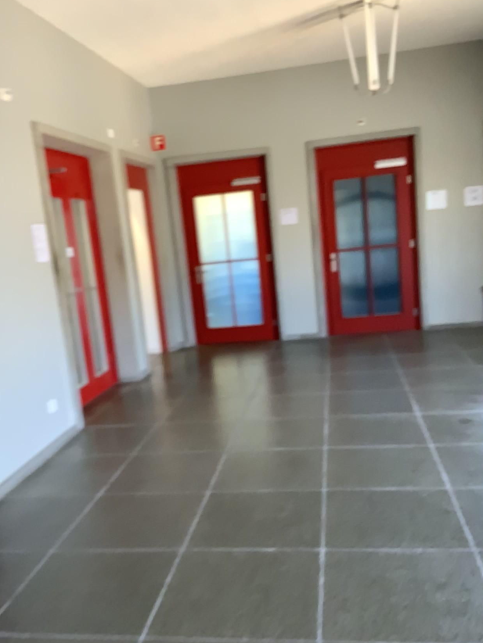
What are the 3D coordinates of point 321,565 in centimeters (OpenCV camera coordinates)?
(36, 109, 283)

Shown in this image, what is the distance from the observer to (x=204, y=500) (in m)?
3.61

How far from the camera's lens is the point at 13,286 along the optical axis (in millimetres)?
4413

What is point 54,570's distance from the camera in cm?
297

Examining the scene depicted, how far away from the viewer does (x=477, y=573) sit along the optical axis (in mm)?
2683

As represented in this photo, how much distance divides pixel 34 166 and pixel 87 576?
3251mm

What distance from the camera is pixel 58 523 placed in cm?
346

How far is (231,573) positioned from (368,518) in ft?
2.69

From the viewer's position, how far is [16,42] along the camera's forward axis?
478cm

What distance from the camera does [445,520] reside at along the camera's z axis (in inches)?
124

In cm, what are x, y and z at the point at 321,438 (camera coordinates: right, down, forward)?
(56, 82, 443)

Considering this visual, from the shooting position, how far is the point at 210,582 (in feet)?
9.05

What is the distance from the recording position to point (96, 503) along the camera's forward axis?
3682mm

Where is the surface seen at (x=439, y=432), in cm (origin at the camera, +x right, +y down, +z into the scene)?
(135, 76, 433)

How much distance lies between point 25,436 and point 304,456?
193cm

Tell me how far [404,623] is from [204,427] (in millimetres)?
2741
